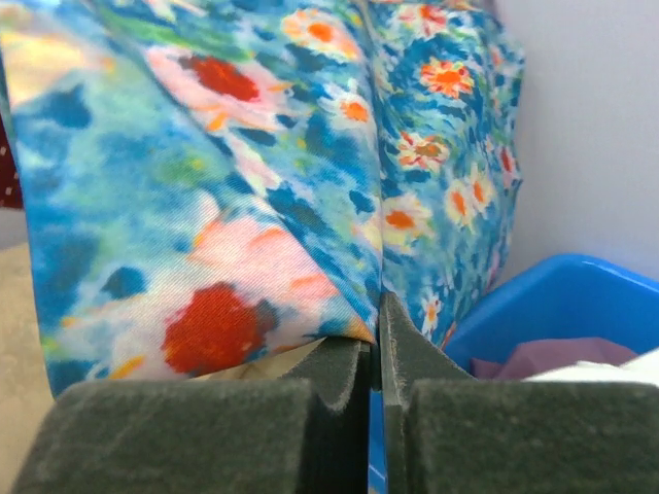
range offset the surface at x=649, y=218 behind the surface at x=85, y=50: 0.242m
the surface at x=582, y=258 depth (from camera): 0.391m
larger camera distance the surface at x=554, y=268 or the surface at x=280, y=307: The surface at x=554, y=268
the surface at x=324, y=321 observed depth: 0.106m
